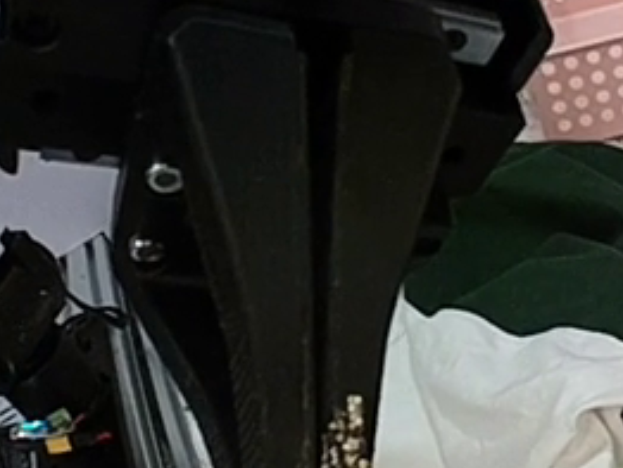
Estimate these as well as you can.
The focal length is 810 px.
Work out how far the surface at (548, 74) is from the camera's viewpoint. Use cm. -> around 48.9 cm
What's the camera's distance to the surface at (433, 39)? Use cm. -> around 12.5 cm
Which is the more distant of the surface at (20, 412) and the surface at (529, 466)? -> the surface at (20, 412)
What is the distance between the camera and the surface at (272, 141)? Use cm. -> around 11.2 cm
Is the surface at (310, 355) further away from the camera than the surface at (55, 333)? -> no
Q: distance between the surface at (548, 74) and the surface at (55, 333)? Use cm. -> around 35.8 cm
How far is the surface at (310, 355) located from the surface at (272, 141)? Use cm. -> around 3.0 cm
